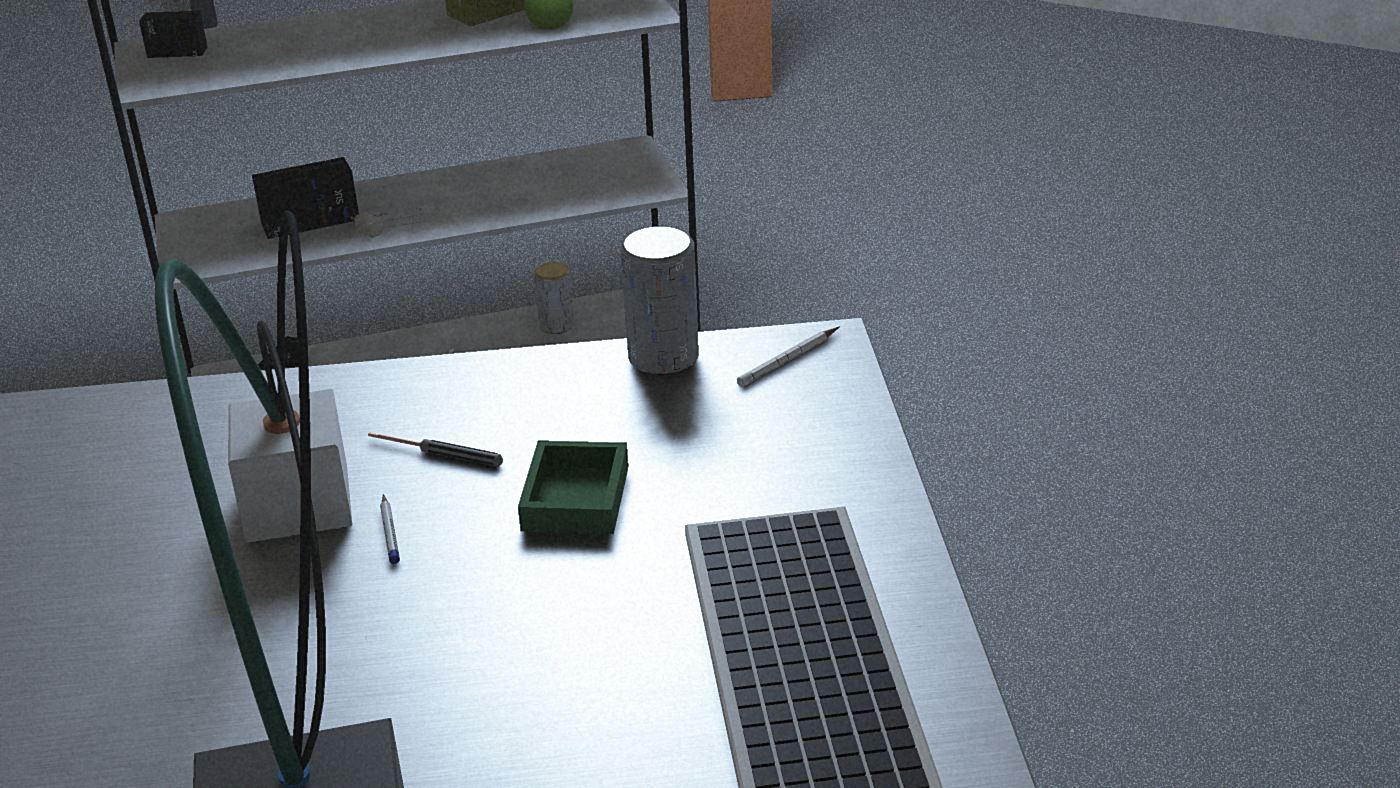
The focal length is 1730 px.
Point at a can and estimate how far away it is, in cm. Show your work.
Location: (660, 300)
Edges: (656, 227), (662, 374)
Size in pixels = √((662 − 656)² + (374 − 227)²) = 147 px
Physical size ≈ 13.3 cm
Depth = focal length × physical size ÷ size in pixels = 1730 × 13.3 ÷ 147 = 156.5 cm
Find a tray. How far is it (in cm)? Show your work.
Location: (574, 487)
Edges: (524, 485), (623, 488)
Size in pixels = √((623 − 524)² + (488 − 485)²) = 99 px
Physical size ≈ 8.1 cm
Depth = focal length × physical size ÷ size in pixels = 1730 × 8.1 ÷ 99 = 141.5 cm
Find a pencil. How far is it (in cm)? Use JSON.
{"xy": [784, 357], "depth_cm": 158.2}
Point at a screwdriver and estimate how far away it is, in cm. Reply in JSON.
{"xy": [450, 450], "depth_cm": 147.3}
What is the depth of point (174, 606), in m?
1.328
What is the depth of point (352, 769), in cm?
105.6
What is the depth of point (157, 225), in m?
2.975
